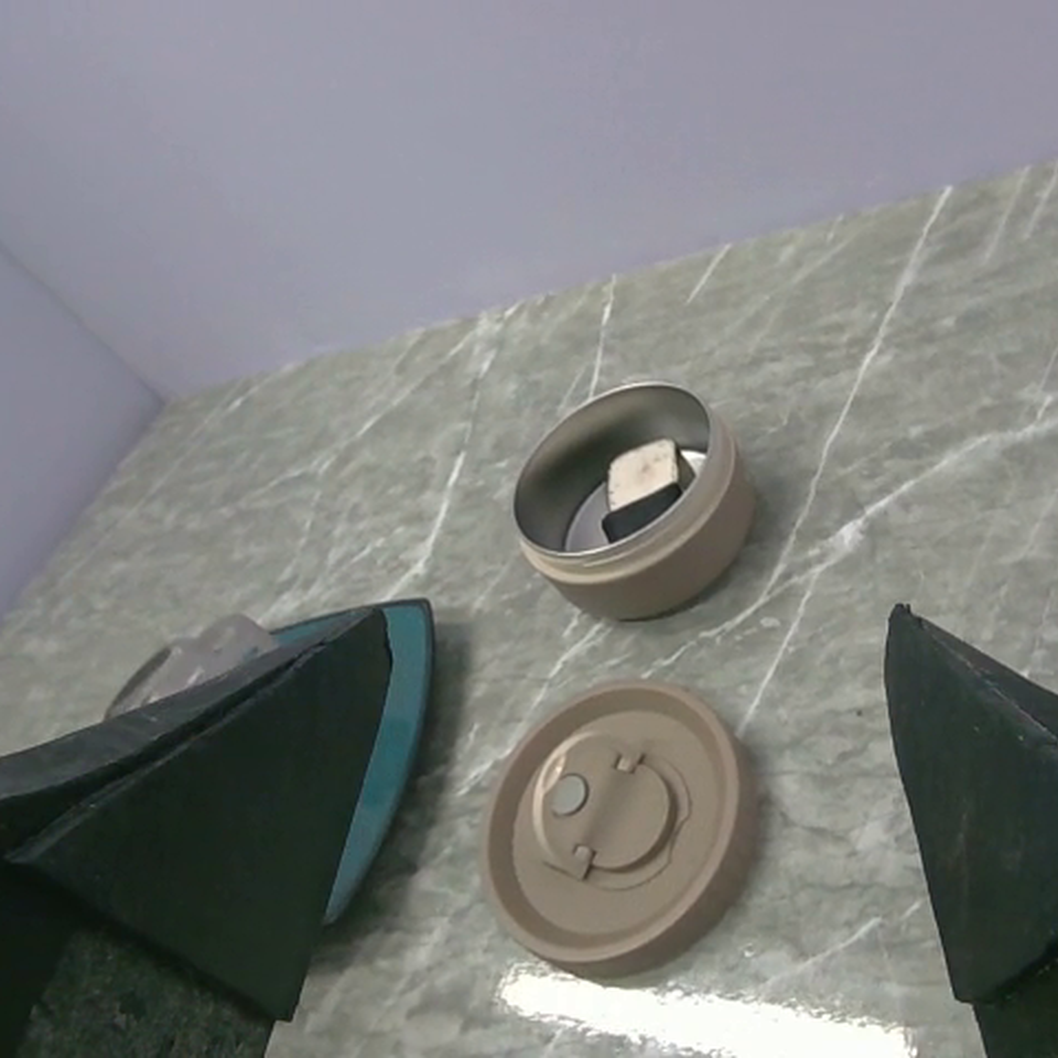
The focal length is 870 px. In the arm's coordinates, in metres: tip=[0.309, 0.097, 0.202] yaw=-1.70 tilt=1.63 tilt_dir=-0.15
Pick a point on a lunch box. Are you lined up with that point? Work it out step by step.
Lunch box: at (668, 563)
Spot straight below the gripper: (914, 959)
Gap right in the image ≈ -0.069 m
Gap up in the image ≈ 0.161 m
Image right, in the arm's axes = (cos(yaw), sin(yaw)) = (cos(-1.70), sin(-1.70)) = (-0.129, -0.992)
Image up, in the arm's axes = (-sin(yaw), cos(yaw)) = (0.992, -0.129)
Move = gap right * image right + gap up * image up = -0.069 * (-0.129, -0.992) + 0.161 * (0.992, -0.129) = (0.169, 0.048) m
Goal = tip + move = (0.309, 0.097) + (0.169, 0.048) = (0.478, 0.145) m
Length of the move = sqrt(0.169^2 + 0.048^2) = 0.176 m
Lined up (within 0.02 m)? 0.176 >= 0.02, so no
